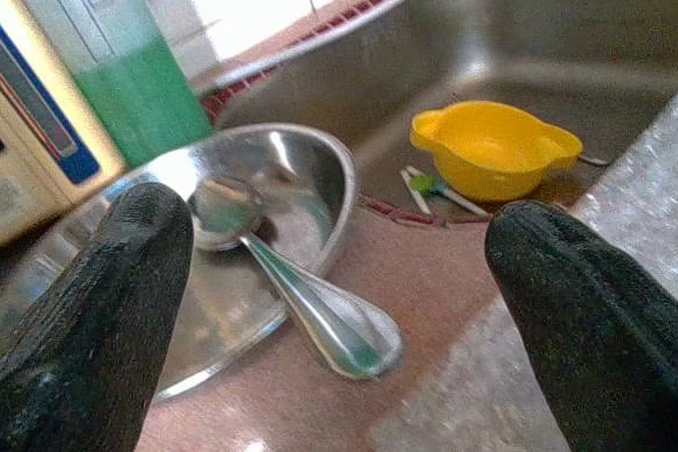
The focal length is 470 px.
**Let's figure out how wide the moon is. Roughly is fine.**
There isn't a moon in this view.

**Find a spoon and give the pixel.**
(283, 289)

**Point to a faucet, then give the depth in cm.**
I can't tell, because I don't see any faucet.

